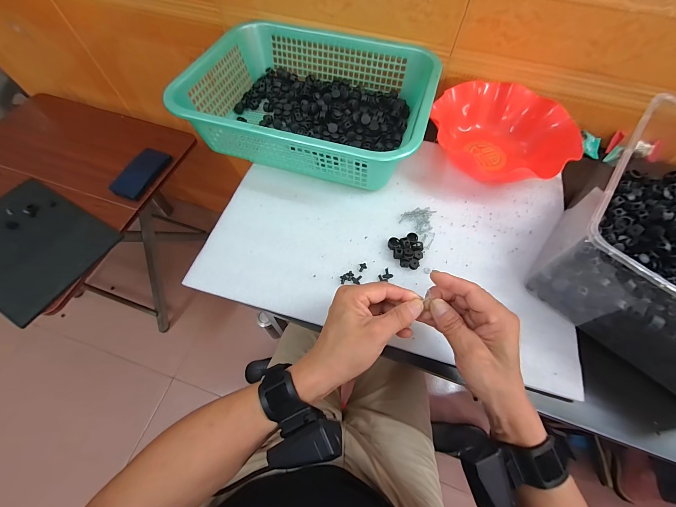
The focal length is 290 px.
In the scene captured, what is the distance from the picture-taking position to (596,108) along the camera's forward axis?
539 mm

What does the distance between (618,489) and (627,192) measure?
1120 millimetres

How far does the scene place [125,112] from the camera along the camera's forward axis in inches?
35.35

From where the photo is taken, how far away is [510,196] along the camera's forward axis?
0.470 m

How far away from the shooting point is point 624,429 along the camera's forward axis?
354 millimetres

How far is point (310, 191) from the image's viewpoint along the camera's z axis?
18.58 inches

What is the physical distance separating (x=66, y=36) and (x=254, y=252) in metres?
0.885

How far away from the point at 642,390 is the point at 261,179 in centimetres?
59.1

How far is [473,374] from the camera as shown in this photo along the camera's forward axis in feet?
0.853

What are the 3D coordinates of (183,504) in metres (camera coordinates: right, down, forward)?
(-0.146, 0.236, 0.270)

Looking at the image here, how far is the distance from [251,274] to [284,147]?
194mm

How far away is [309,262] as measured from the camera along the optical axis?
1.353 ft

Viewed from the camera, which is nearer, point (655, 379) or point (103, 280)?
point (655, 379)

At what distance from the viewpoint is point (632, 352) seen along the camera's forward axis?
1.091 ft

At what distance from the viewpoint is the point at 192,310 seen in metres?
1.164

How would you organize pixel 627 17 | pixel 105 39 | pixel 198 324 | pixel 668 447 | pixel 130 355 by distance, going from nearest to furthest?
pixel 668 447, pixel 627 17, pixel 105 39, pixel 198 324, pixel 130 355

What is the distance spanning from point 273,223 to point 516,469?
1.321ft

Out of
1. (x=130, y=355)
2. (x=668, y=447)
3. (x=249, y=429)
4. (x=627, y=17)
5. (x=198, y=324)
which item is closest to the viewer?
(x=249, y=429)

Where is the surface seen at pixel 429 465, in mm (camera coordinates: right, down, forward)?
(138, 320, 432)

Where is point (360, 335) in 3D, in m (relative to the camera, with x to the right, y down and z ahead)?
(0.021, 0.077, 0.272)

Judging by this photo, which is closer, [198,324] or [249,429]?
[249,429]

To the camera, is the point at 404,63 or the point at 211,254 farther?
the point at 404,63

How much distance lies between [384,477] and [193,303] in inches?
39.87
